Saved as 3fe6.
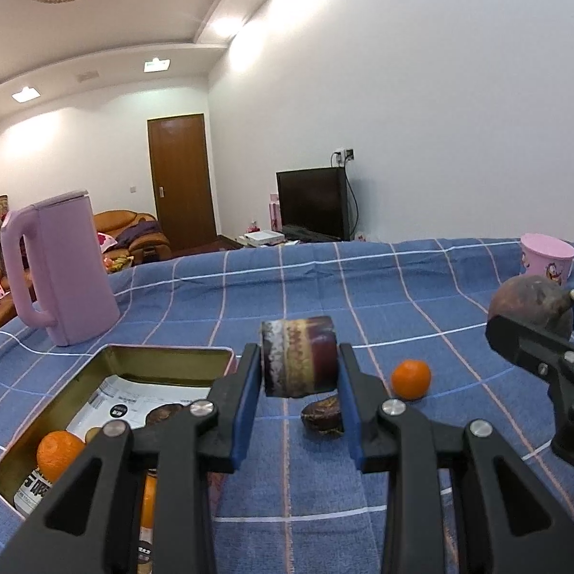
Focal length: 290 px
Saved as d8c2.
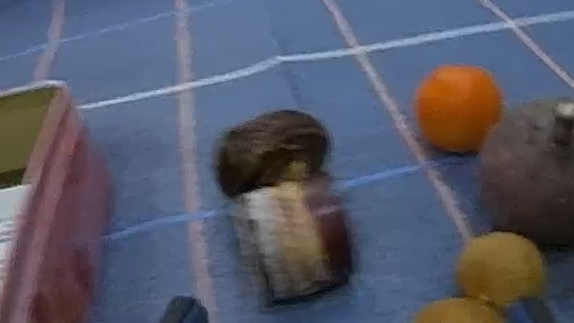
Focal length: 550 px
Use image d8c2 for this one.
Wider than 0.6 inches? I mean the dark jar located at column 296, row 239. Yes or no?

yes

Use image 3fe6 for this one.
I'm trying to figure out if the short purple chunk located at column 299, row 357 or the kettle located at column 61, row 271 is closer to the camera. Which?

Pretty sure it's the short purple chunk.

